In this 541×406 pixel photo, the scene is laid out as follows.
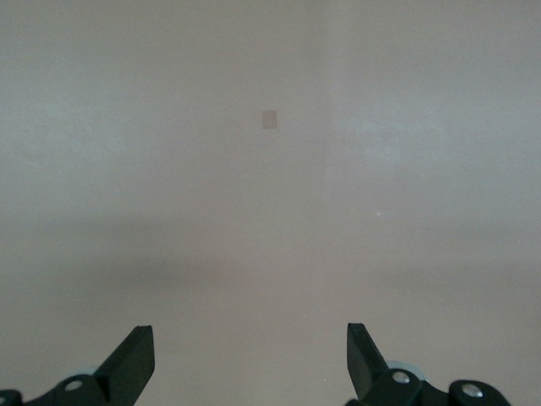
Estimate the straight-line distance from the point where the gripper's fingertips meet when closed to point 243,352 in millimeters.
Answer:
469

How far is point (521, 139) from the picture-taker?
55.7cm

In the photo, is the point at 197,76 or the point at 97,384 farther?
the point at 197,76

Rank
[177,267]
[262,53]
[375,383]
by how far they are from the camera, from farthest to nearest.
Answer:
[177,267]
[262,53]
[375,383]

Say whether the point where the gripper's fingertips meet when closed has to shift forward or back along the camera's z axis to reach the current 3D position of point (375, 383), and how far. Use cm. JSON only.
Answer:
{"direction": "back", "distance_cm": 6.1}

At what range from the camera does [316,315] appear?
0.583m

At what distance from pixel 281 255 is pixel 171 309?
0.708 ft

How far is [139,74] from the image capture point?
1.717 feet

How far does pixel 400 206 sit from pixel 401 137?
0.118m

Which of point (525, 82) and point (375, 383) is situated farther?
point (525, 82)

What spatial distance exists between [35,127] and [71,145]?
6.2 centimetres

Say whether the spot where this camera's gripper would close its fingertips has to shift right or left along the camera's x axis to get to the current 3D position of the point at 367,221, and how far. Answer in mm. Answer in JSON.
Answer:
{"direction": "right", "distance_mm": 173}

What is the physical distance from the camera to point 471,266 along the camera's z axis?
0.581 metres

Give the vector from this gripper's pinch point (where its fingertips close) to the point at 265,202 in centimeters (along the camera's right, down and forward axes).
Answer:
(-0.3, -6.9, 39.1)

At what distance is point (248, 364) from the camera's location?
0.589 m

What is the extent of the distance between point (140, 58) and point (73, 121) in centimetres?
15.0

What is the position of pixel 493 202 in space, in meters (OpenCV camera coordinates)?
(0.385, -0.007, 0.569)

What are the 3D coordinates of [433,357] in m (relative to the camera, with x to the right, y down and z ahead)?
(0.296, 0.278, 0.600)

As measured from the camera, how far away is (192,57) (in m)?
0.523

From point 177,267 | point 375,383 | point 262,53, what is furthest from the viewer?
point 177,267

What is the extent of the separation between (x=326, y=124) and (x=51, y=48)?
456 millimetres

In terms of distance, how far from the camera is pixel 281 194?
21.85 inches

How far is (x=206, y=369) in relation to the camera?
1.928 ft

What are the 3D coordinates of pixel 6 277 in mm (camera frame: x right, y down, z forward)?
(-455, 121, 554)

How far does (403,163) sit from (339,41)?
228 mm

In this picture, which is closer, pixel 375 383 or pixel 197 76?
pixel 375 383

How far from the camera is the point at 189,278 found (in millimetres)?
567
